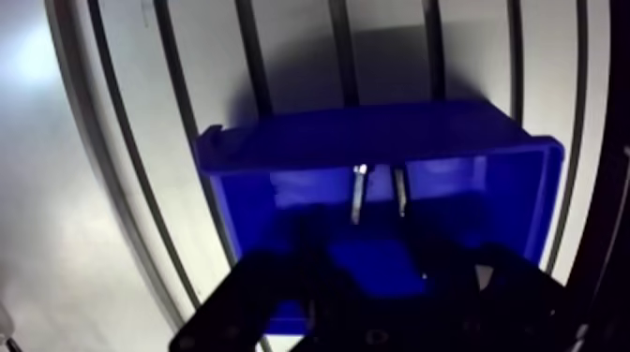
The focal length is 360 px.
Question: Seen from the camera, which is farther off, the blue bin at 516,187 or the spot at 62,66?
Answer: the spot at 62,66

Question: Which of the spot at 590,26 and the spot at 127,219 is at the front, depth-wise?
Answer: the spot at 590,26

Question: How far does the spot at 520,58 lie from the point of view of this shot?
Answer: roughly 173 millimeters

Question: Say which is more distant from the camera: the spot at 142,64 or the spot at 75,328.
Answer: the spot at 75,328

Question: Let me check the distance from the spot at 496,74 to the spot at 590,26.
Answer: roughly 77 millimeters

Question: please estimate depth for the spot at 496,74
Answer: roughly 178 millimeters

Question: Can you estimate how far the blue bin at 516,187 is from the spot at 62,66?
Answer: roughly 283 millimeters

